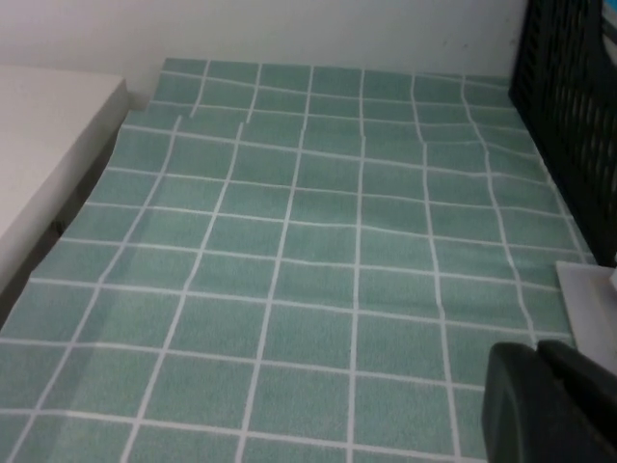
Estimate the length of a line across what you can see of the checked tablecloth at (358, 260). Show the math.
True span ≈ 33.5 cm
Edges: (44, 260), (554, 261)
Span in pixels = √((554 − 44)² + (261 − 260)²) = 510 px
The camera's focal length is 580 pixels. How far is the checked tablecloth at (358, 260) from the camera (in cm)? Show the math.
Distance from the camera = focal length × true span / span in pixels = 580 × 33.5 / 510 = 38.1 cm
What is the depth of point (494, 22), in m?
0.561
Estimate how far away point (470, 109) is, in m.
0.562
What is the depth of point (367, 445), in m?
0.290
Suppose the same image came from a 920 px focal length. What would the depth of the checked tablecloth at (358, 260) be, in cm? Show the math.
Distance from the camera = focal length × true span / span in pixels = 920 × 33.5 / 510 = 60.4 cm
